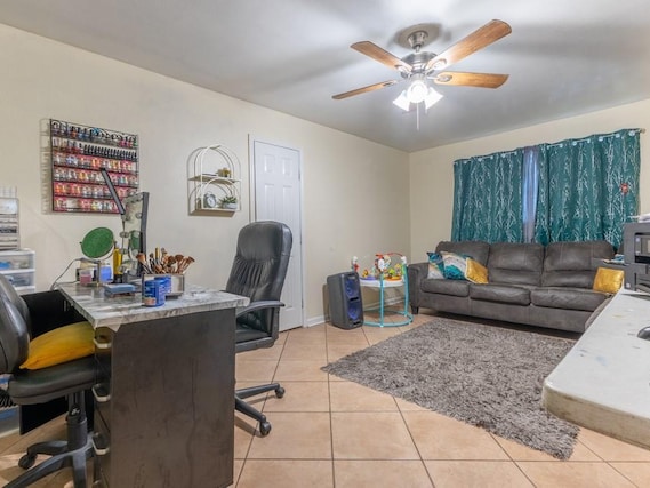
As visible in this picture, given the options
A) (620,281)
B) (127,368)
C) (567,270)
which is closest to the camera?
(127,368)

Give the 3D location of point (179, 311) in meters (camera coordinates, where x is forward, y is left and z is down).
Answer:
(1.17, 0.51, 0.24)

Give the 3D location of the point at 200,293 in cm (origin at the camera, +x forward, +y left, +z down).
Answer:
(146, 55, 22)

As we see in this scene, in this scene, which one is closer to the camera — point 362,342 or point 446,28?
point 446,28

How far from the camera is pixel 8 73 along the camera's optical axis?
2000mm

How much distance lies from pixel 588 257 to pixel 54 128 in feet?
15.8

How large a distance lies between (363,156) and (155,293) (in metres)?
3.83

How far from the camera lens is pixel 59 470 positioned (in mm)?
1414

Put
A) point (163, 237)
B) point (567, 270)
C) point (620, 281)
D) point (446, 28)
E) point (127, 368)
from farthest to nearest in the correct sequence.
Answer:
point (567, 270) > point (620, 281) > point (163, 237) > point (446, 28) > point (127, 368)

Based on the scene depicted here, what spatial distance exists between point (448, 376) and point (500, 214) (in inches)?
108

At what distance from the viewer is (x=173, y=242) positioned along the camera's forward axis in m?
2.73

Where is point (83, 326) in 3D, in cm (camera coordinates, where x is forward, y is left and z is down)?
(147, 107, 37)

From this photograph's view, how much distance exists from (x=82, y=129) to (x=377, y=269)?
319cm

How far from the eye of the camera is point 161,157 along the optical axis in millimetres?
2661

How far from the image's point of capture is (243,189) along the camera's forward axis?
3.23 meters

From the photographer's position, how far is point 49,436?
1750mm

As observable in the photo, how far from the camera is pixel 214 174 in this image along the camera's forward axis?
9.78 feet

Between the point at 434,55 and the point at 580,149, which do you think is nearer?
the point at 434,55

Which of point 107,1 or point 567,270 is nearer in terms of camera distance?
point 107,1

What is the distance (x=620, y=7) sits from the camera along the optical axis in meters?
2.04

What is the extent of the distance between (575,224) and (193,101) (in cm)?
419

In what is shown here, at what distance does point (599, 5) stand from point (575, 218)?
8.29 ft

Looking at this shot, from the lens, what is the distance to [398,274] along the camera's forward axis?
4140 mm
